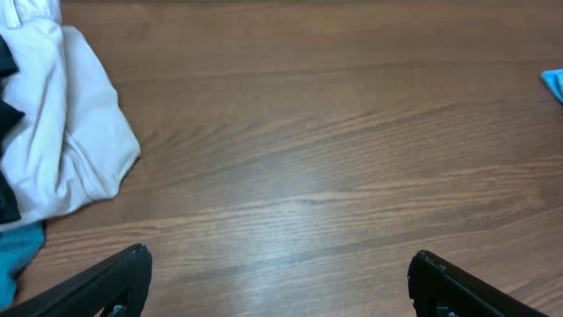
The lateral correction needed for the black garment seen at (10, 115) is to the left.
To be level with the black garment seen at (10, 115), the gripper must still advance 18.2 cm.
